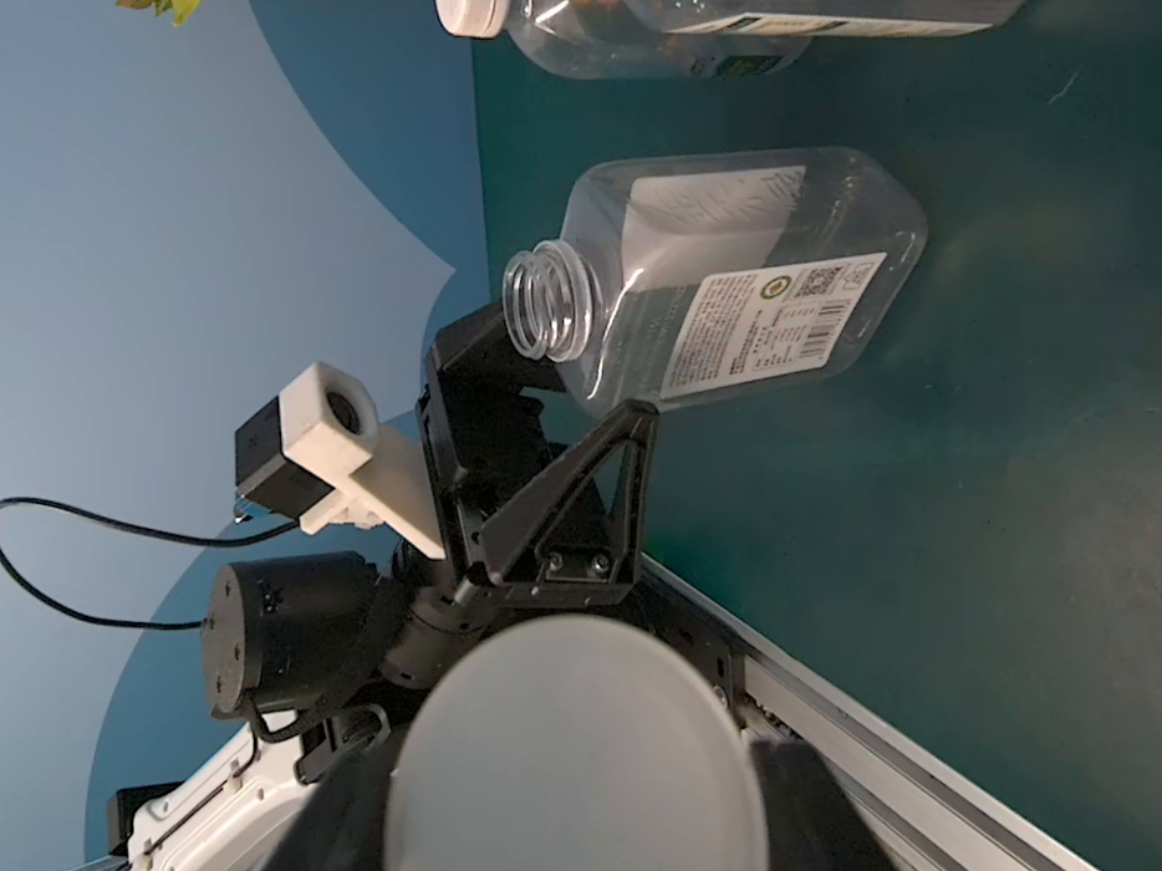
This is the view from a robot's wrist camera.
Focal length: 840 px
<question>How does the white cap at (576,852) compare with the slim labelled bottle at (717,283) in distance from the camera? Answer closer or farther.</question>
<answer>Closer.</answer>
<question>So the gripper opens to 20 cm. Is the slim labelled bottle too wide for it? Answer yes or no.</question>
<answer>No.</answer>
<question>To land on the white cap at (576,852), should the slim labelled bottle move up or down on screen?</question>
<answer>Down.</answer>
